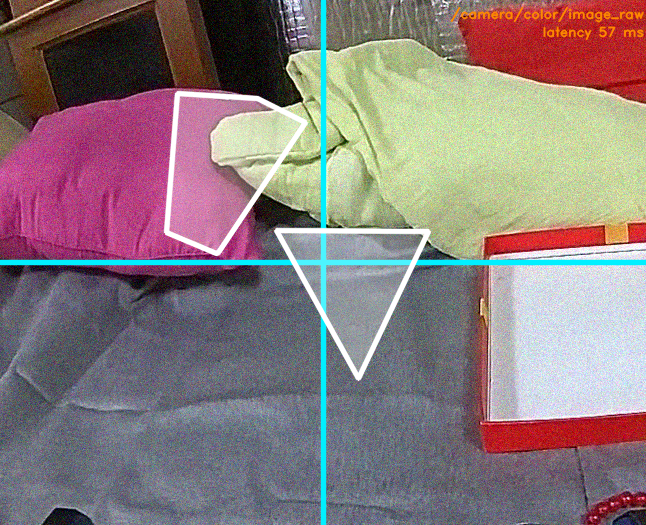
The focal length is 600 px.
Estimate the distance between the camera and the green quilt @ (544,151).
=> 570 mm
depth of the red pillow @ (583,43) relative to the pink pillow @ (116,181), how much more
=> 291 mm
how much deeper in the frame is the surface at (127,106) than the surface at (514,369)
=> 345 mm
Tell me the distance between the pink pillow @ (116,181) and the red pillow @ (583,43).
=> 822 mm
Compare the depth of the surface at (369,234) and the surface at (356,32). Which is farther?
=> the surface at (356,32)
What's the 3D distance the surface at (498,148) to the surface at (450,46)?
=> 614 mm
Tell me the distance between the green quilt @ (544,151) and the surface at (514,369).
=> 238 mm
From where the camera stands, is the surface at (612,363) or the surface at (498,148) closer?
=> the surface at (612,363)
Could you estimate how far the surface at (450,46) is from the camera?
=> 1105 mm
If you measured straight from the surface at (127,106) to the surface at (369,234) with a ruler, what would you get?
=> 401 mm
